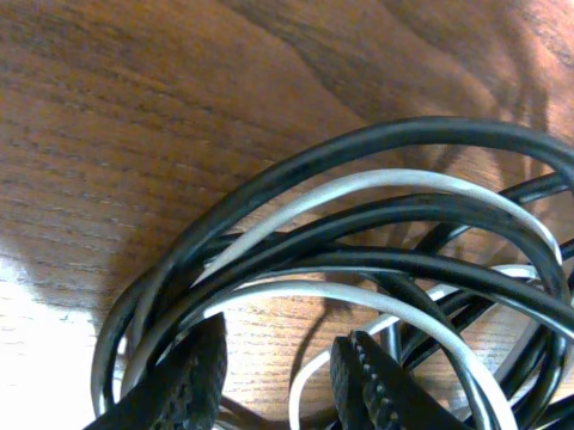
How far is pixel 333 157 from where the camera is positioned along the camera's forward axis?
0.250ft

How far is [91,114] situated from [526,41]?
0.089m

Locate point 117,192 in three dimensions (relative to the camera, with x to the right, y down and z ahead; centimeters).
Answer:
(-3.1, -0.4, 7.1)

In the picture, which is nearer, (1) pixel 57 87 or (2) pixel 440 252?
(1) pixel 57 87

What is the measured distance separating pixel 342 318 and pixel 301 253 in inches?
1.40

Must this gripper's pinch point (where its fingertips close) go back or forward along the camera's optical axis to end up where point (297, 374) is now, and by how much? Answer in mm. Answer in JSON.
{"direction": "forward", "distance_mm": 18}

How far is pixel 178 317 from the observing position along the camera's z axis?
0.263ft

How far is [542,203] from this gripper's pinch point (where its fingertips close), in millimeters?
88

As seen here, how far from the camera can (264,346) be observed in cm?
10.4

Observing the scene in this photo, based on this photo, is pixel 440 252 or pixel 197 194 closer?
pixel 197 194

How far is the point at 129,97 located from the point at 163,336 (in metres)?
0.048

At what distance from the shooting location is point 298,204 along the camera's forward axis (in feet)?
0.254

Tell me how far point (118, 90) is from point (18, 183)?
0.024 meters

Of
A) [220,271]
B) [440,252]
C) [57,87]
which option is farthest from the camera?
[440,252]

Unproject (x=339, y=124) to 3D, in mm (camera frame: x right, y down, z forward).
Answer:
(10, -18, 79)

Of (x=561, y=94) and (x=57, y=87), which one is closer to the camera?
(x=57, y=87)

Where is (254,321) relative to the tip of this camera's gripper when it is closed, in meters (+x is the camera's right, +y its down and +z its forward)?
(-0.005, -0.007, 0.002)

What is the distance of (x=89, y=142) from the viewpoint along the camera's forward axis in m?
0.065

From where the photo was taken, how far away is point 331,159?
0.250 feet

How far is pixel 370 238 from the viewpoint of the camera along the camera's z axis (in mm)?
97

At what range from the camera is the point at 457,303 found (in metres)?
0.115

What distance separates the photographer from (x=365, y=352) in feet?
0.279

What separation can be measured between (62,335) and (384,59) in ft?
0.288

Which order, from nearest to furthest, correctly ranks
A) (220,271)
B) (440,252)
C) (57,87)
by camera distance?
(57,87) < (220,271) < (440,252)

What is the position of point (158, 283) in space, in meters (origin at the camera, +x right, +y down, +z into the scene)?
(-0.026, 0.014, 0.078)

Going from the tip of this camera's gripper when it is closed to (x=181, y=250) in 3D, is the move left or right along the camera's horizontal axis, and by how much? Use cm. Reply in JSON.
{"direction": "left", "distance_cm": 1.8}
